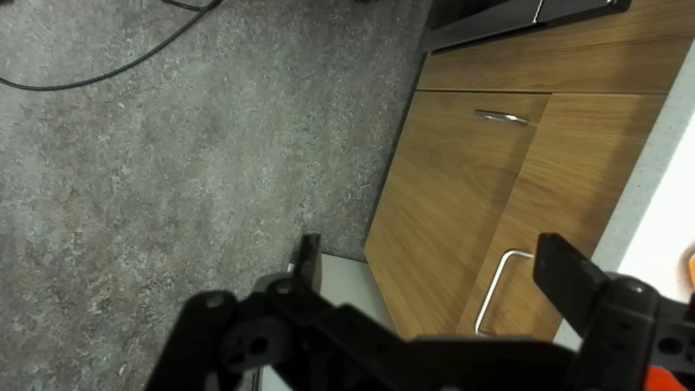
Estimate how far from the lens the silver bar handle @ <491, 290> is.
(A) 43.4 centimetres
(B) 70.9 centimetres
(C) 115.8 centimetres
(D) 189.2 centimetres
A
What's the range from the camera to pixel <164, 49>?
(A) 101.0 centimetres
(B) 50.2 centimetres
A
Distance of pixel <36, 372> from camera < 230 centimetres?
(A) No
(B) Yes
B
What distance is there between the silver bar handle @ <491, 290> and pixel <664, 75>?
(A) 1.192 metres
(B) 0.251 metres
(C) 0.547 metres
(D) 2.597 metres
B
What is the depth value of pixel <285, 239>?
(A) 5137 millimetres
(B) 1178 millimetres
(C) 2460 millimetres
B
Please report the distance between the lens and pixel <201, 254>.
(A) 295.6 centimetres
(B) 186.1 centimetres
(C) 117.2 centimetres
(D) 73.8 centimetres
C
